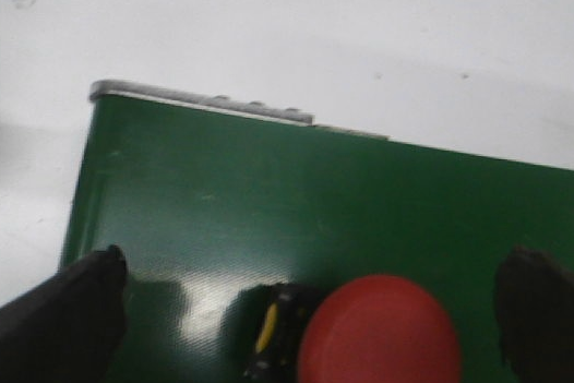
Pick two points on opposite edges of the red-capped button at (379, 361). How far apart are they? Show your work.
True size ≈ 4.1 cm
Opposite edges: (298, 361), (461, 361)
Apparent size = 461 - 298 = 163 px
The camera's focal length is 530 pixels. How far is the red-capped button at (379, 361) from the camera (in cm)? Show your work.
Distance from the camera = focal length × true size / apparent size = 530 × 4.1 / 163 = 13.3 cm
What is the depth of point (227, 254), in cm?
18.6
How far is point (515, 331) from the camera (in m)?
0.101
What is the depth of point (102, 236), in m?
0.177
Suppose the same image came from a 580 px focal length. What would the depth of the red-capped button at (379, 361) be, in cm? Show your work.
Distance from the camera = focal length × true size / apparent size = 580 × 4.1 / 163 = 14.6 cm
